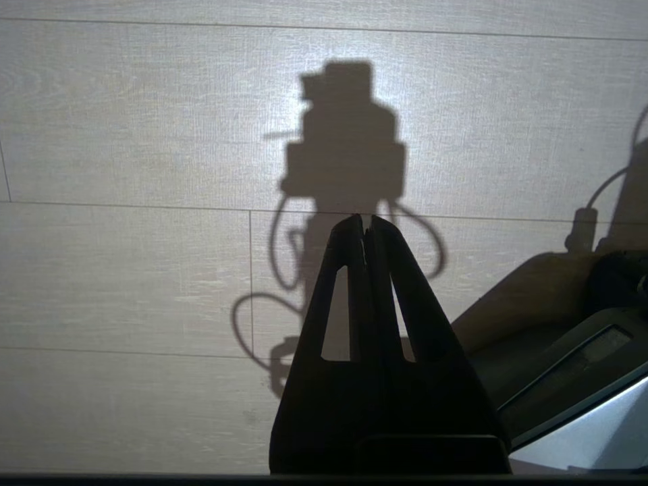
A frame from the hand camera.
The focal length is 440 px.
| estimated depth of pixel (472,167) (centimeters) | 50 |
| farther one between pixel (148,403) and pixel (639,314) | pixel (148,403) |
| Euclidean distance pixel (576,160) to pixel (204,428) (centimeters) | 58 |
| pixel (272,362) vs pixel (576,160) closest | pixel (576,160) |
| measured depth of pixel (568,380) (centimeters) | 34 |
